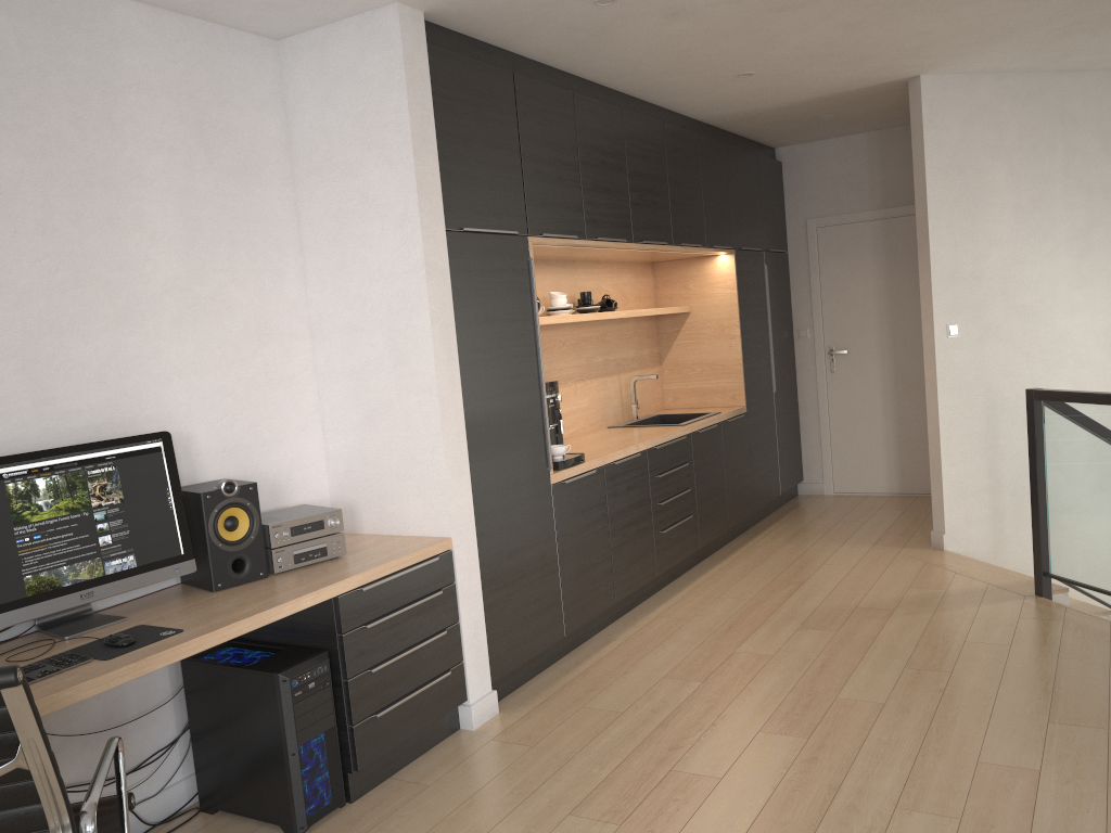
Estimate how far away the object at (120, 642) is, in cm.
264.1
